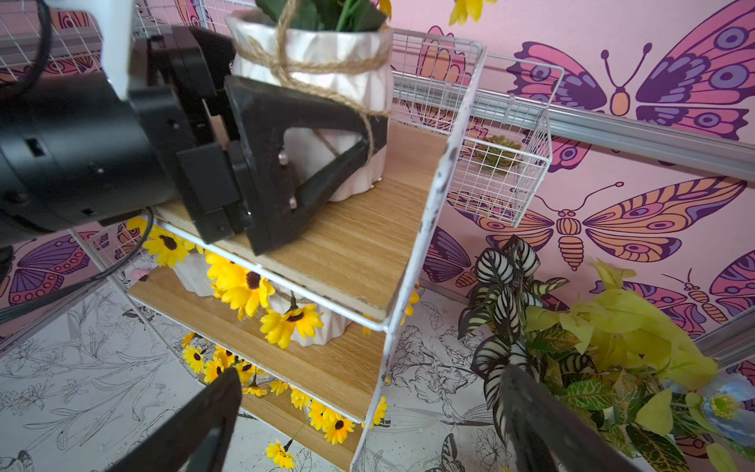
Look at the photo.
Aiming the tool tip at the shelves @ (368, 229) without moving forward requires 3 millimeters left and 22 millimeters up.
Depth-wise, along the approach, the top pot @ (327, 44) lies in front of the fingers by 66 millimeters.
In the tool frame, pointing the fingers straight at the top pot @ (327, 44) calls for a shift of 19 millimeters left and 103 millimeters up.
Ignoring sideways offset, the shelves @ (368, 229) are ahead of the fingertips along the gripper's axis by 72 millimeters.
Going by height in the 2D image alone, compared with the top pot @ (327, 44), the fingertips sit lower.
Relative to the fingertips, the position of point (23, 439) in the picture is lower.
